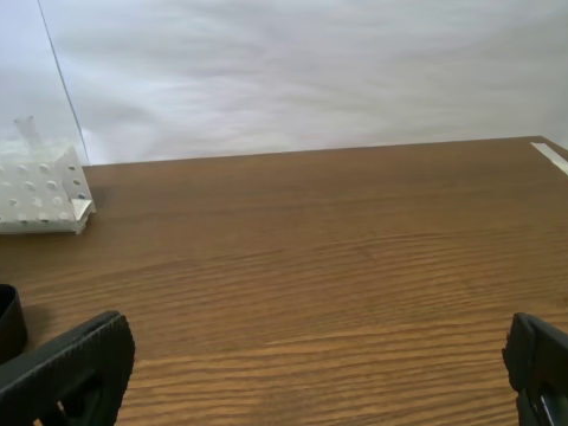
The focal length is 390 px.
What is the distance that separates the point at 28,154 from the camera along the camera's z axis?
0.42 meters

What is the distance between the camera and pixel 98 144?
1.959 ft

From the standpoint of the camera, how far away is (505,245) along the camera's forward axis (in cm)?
40.7

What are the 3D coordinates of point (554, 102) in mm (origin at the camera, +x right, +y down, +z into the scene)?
(483, -198, 645)

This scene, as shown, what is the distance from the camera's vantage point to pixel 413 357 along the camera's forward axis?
0.952 ft

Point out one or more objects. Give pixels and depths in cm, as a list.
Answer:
- rack [12,194]: 43.1 cm

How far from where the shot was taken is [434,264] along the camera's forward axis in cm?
38.4

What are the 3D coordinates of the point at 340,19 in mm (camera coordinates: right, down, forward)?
(80, -272, 538)

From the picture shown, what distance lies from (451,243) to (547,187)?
0.737ft

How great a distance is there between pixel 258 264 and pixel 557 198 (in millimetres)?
413

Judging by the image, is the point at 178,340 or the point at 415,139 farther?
the point at 415,139

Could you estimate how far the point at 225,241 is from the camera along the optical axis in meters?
0.43

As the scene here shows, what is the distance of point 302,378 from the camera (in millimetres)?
281

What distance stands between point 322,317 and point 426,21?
0.47 m

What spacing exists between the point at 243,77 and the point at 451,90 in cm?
33.6

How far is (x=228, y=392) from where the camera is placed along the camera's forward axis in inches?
10.83

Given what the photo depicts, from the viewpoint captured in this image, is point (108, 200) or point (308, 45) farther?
point (308, 45)

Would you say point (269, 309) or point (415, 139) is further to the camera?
point (415, 139)
